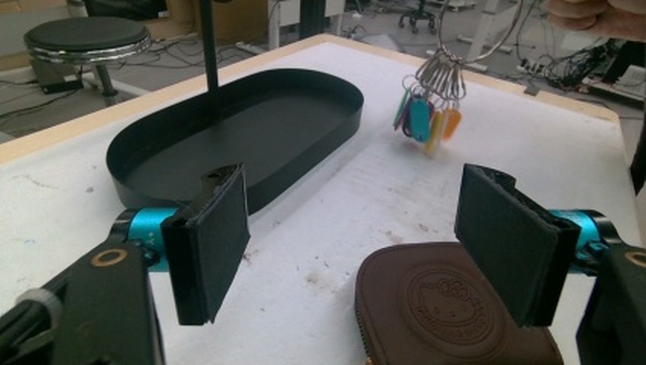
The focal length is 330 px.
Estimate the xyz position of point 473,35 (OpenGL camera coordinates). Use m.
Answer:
(1.488, 1.435, -3.224)

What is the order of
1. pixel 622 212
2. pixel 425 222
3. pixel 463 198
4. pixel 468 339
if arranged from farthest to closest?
pixel 622 212 → pixel 425 222 → pixel 468 339 → pixel 463 198

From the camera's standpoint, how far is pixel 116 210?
262 mm

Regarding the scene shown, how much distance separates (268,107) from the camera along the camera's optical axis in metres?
0.42

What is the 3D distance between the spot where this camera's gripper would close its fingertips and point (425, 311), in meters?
0.11

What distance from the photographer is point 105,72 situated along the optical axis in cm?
104.8

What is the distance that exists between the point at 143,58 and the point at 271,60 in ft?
6.41

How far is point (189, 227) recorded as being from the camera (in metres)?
0.07

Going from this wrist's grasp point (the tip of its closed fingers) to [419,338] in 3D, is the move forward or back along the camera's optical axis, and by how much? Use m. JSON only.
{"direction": "forward", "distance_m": 0.060}

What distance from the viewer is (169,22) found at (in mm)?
2369

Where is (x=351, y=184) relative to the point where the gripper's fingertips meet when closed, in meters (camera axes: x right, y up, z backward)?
(0.017, 0.003, -0.200)

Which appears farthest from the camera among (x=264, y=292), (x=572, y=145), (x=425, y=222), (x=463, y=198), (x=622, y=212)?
(x=572, y=145)

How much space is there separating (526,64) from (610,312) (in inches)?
125.20

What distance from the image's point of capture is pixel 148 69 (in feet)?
6.58

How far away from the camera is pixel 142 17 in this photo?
2.27 meters

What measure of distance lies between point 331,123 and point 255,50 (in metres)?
2.23

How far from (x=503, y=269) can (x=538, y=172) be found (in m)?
0.33

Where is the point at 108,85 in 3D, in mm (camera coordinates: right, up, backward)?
(-696, 313, -1071)

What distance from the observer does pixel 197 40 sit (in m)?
2.51

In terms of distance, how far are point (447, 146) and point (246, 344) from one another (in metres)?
0.30

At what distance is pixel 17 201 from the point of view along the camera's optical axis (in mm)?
262

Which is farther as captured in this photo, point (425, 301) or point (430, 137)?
point (430, 137)

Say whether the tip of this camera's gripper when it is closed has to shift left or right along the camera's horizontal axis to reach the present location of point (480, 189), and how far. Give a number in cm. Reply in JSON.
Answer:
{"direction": "right", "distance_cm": 3.6}

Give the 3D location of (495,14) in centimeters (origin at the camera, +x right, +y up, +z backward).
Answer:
(128.0, 123.0, -240.6)

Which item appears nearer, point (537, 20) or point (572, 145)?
point (572, 145)

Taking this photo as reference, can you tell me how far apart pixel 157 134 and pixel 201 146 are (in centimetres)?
4.5

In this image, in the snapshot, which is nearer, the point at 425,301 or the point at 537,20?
the point at 425,301
